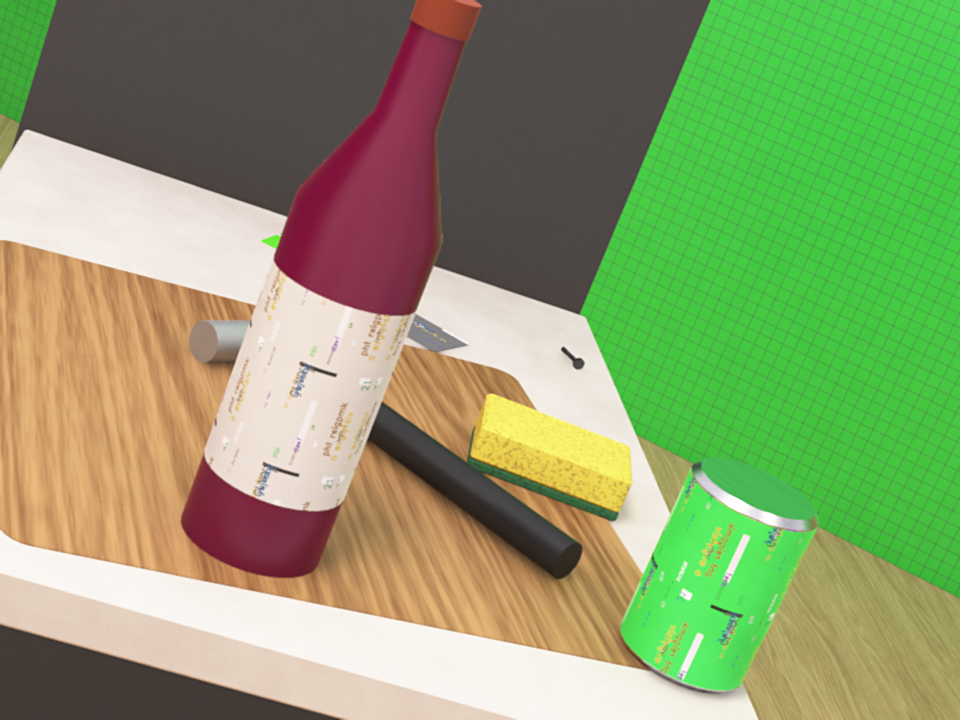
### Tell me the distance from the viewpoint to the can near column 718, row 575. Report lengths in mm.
944 millimetres

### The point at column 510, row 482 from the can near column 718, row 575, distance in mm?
231 millimetres

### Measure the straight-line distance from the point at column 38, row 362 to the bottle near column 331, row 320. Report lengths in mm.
264 millimetres

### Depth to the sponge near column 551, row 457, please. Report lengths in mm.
1140 millimetres

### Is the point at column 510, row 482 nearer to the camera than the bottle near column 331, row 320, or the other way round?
the bottle near column 331, row 320

